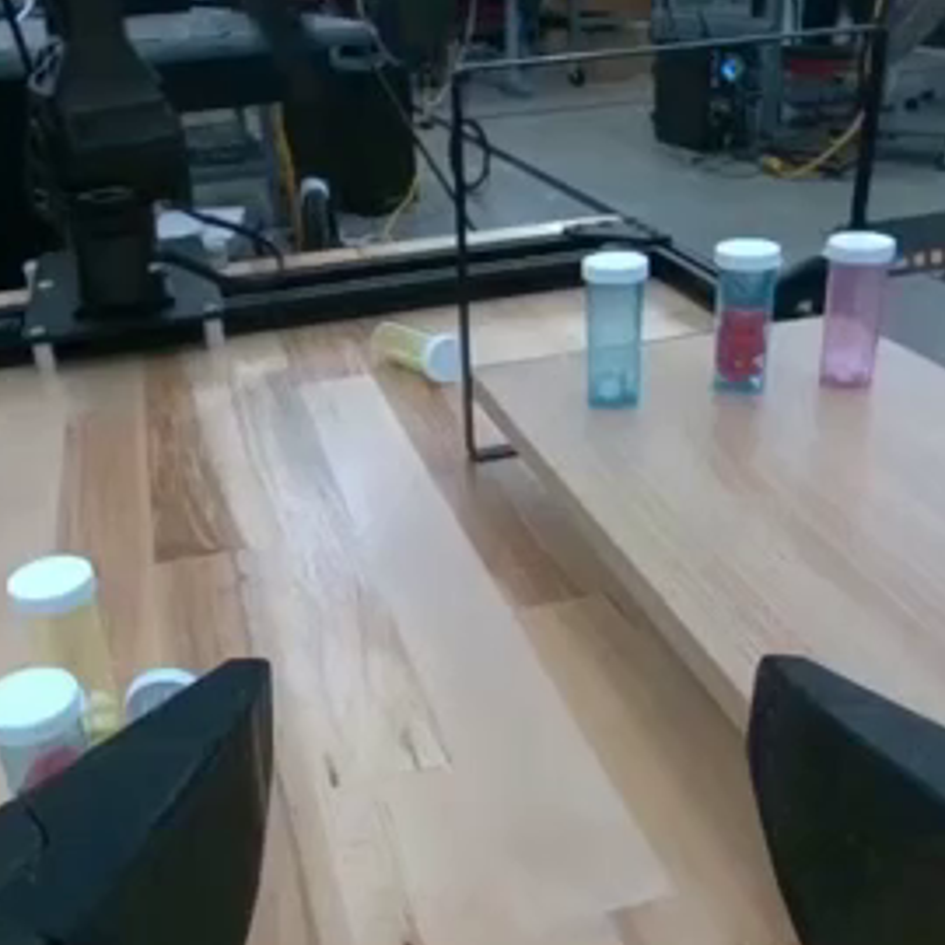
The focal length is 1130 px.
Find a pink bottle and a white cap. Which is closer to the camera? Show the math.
Pink bottle: pixel (862, 250), depth ≈ 45.9 cm
White cap: pixel (54, 582), depth ≈ 35.1 cm
Compare the depths: 35.1 < 45.9
Answer: white cap
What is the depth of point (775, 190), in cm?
416.8
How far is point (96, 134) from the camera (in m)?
0.65
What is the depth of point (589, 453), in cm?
44.7
